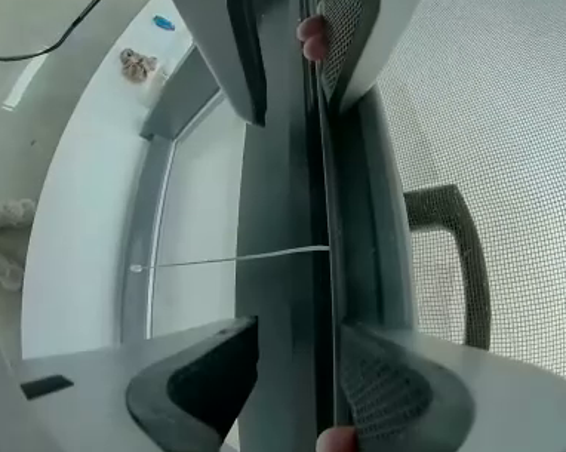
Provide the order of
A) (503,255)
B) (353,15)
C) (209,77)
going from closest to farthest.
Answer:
(353,15), (503,255), (209,77)

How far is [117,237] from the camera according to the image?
23.98 inches

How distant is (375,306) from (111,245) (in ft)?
2.458

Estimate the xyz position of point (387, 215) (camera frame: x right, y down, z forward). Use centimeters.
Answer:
(5.4, -0.5, 10.8)

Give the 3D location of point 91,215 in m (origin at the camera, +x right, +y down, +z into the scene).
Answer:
(-0.583, -0.022, 0.572)

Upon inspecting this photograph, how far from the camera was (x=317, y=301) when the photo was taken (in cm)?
11.8

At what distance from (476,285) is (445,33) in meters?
0.243

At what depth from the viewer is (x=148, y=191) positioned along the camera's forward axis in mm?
638

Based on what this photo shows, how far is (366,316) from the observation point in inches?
4.20

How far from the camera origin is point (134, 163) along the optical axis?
65.4cm

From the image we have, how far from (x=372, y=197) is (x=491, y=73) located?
0.546ft

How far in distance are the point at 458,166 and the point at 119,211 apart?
80.4 cm

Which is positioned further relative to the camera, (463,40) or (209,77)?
(209,77)

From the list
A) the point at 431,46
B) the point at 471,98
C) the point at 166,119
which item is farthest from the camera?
the point at 166,119

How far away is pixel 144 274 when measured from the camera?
1.936 ft

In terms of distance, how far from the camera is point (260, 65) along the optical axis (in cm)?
9.9

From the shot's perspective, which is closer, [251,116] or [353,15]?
[353,15]

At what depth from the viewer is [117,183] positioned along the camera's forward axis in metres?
0.623

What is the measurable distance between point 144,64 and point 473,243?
1.052m

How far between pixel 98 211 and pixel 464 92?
851 mm

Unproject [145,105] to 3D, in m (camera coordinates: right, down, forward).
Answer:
(-0.504, -0.424, 0.683)

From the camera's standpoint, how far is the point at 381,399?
69 mm

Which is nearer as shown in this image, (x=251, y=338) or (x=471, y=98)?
(x=251, y=338)
